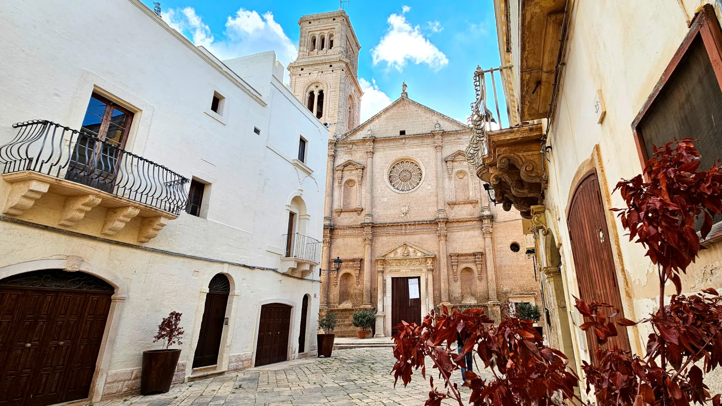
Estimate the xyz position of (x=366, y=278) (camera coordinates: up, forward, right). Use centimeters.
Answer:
(-432, 2067, 30)

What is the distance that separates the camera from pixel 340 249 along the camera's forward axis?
21906 millimetres

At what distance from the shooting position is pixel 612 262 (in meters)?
2.83

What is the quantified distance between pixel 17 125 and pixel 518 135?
25.2ft

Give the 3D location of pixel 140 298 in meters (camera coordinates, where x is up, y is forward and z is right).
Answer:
(-1.90, 7.14, -4.37)

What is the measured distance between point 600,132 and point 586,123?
0.40 metres

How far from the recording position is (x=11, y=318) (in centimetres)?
545

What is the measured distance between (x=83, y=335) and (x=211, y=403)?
2.56 meters

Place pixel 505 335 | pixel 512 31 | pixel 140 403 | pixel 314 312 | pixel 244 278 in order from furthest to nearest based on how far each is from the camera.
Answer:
pixel 314 312 > pixel 244 278 > pixel 140 403 > pixel 512 31 > pixel 505 335

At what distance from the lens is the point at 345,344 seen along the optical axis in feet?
53.4

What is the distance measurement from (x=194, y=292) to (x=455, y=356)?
321 inches

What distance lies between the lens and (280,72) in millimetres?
13102

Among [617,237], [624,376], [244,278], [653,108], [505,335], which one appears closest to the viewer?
[624,376]

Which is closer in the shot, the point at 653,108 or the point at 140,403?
the point at 653,108

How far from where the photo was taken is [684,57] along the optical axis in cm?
151

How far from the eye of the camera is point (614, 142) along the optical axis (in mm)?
2500

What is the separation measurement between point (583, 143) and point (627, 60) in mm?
1319

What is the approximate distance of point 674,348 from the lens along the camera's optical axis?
3.46 ft

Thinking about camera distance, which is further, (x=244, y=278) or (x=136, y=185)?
(x=244, y=278)

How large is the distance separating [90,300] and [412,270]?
16316 mm

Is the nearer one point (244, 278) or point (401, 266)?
point (244, 278)

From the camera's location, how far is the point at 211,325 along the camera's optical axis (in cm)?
898

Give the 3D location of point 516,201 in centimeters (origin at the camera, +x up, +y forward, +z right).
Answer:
(4, 748, 322)
